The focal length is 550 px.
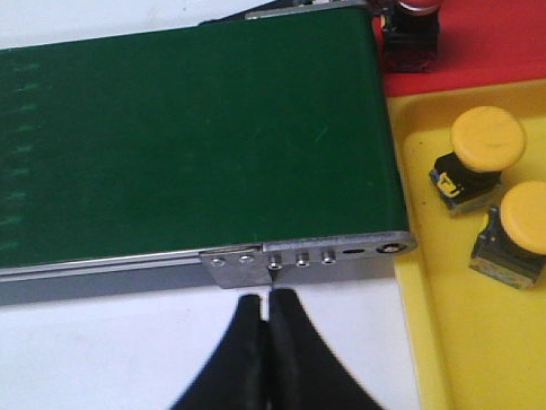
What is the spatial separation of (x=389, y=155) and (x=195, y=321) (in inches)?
6.18

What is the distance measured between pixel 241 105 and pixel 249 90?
0.01m

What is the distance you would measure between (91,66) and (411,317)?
0.798ft

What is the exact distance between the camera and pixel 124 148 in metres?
0.32

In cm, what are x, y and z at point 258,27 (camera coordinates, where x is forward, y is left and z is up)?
(34.4, 0.9, 11.1)

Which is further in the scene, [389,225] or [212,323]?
[212,323]

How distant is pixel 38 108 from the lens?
0.34 metres

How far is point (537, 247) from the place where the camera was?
0.897 feet

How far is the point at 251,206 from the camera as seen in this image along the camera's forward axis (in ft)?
0.98

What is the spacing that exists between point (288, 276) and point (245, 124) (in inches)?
4.03

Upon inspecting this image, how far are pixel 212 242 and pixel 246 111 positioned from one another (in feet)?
0.27

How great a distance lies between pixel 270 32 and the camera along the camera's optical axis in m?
0.34

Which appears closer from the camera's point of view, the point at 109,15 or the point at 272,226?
the point at 272,226

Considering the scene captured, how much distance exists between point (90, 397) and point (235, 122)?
18.5 centimetres

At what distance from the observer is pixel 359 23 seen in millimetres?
340

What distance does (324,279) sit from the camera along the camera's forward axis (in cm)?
35.4

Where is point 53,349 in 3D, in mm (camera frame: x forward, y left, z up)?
(350, 137, -90)

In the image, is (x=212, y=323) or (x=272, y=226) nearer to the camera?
(x=272, y=226)

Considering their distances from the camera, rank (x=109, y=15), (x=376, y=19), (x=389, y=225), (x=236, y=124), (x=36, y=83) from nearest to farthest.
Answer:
(x=389, y=225), (x=236, y=124), (x=36, y=83), (x=376, y=19), (x=109, y=15)

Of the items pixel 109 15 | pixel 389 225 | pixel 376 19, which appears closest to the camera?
pixel 389 225

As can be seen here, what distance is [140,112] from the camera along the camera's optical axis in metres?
0.33

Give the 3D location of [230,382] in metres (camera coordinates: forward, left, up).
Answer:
(0.080, 0.006, -0.025)

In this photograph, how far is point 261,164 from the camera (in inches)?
12.15
